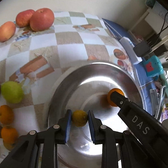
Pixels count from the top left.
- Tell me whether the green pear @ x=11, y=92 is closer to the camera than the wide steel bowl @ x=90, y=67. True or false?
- true
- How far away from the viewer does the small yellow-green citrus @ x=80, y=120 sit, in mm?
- 108 mm
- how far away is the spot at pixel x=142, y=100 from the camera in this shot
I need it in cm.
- 16.8 cm
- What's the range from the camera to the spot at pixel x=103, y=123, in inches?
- 6.0 in
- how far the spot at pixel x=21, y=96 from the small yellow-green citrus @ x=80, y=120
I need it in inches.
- 4.2 in
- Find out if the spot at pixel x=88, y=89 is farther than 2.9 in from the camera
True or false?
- true
